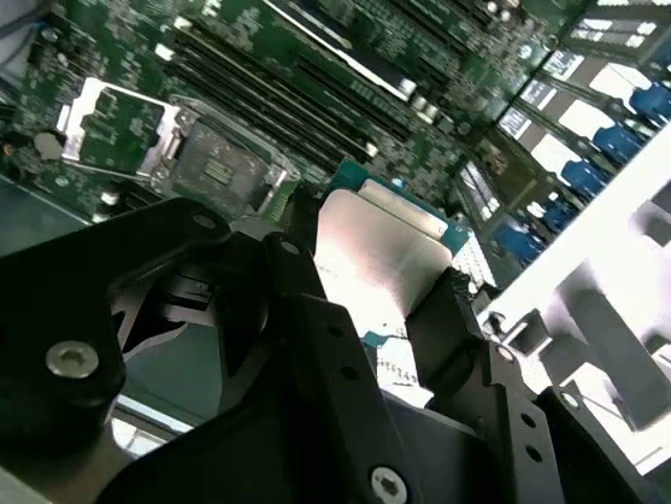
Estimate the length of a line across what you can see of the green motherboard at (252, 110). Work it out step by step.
Actual span ≈ 33.9 cm
Endpoints: (18, 110), (504, 110)
Span in the image = 504 − 18 = 486 px
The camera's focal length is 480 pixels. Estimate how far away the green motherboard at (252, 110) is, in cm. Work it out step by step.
Distance from the camera = focal length × actual span ÷ span in the image = 480 × 33.9 ÷ 486 = 33.5 cm
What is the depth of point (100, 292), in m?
0.075
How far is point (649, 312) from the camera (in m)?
0.407
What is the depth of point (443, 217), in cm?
14.0
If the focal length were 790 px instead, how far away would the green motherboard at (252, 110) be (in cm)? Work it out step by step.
Distance from the camera = focal length × actual span ÷ span in the image = 790 × 33.9 ÷ 486 = 55.1 cm
